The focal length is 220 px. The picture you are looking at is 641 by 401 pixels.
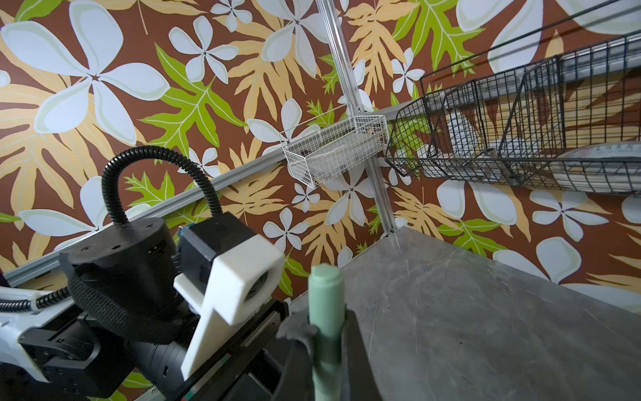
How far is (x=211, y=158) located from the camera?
60.2 centimetres

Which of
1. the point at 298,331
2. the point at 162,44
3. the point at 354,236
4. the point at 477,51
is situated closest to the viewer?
the point at 298,331

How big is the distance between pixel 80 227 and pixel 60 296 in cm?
46.5

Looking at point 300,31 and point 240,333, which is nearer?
point 240,333

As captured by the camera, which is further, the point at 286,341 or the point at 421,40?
the point at 421,40

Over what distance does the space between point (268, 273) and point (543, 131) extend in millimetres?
472

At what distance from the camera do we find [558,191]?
39.0cm

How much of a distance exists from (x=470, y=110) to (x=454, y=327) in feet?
1.339

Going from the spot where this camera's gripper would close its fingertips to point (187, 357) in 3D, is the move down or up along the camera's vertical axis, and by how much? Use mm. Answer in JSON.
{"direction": "down", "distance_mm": 34}

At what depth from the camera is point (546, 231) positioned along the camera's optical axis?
43.5cm

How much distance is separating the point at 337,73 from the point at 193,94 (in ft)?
1.393

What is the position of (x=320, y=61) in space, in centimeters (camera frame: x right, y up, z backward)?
(0.1, 39.7, -69.2)

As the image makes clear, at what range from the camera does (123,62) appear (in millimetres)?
499

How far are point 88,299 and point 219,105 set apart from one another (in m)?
0.549

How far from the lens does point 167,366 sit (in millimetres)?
159

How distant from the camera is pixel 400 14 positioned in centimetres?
49.6

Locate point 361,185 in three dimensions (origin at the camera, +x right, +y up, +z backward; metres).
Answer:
(0.152, 0.046, -0.826)

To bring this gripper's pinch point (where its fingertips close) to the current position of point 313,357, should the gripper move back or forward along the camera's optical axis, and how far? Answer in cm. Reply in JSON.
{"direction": "back", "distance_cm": 2.1}

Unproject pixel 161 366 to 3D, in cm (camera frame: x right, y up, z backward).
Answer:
(-11.3, -11.1, -16.0)

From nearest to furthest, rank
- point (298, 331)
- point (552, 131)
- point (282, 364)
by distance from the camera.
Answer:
point (298, 331)
point (282, 364)
point (552, 131)

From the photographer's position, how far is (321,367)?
0.082m

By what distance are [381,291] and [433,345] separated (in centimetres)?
18.0

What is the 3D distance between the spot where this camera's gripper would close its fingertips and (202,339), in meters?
0.070

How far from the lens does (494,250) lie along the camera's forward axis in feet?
1.797

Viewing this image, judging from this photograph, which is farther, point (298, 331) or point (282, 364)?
point (282, 364)

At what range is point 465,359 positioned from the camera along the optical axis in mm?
399

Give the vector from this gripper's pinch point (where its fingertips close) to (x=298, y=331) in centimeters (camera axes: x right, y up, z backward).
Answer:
(-0.6, 0.7, 1.5)
